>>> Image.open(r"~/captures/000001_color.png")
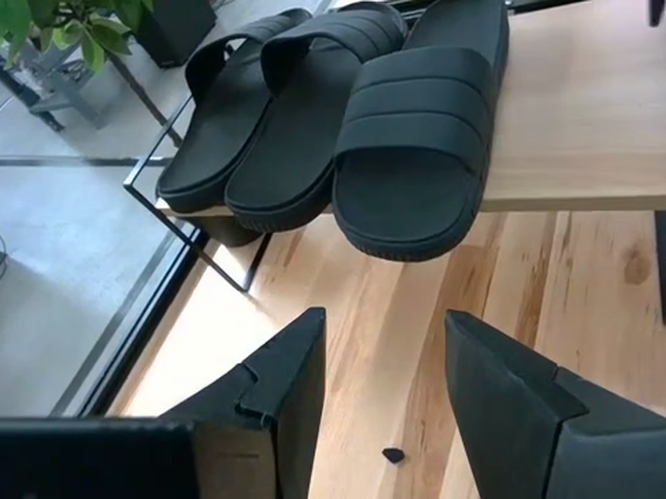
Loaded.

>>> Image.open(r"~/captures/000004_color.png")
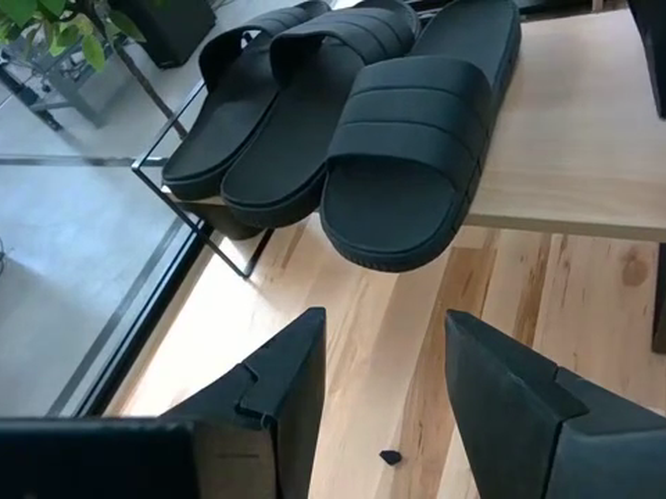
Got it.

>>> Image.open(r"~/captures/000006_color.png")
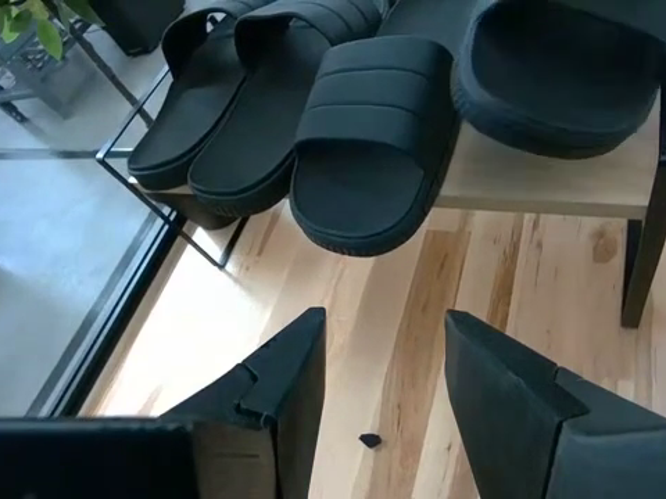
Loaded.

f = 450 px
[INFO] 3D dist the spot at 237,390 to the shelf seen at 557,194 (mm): 215
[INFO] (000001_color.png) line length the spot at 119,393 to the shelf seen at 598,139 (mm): 509
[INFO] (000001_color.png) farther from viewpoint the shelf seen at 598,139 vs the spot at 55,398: spot at 55,398
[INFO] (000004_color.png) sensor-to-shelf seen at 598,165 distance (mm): 242
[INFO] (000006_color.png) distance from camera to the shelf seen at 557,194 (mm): 230
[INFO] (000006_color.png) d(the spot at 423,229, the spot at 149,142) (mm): 257
